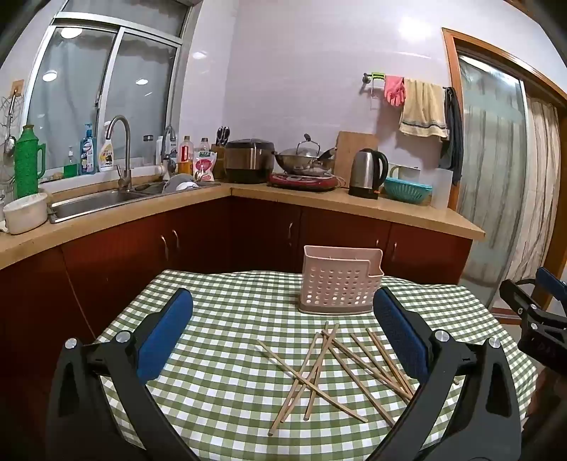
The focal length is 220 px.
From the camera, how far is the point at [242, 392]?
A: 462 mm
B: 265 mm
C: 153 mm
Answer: B
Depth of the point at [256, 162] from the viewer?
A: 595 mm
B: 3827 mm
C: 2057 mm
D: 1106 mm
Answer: D
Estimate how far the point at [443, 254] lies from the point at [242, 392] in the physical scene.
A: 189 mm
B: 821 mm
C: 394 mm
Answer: B
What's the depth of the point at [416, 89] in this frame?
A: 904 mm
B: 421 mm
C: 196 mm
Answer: A
